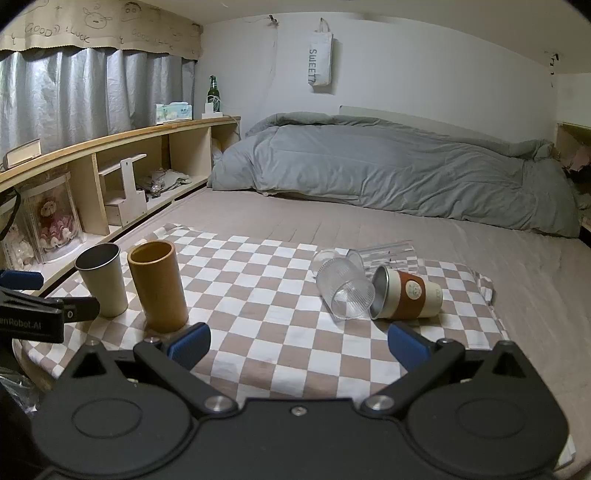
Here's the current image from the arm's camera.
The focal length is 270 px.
> Find a sleeved cup and give the pixel.
(406,294)
> What's the range from the camera to the cloth @ (259,295)?
45.9 centimeters
> camera to the steel cup @ (102,279) distance pls
33.4 centimeters
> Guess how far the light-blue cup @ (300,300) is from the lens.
light-blue cup not visible
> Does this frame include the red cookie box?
no
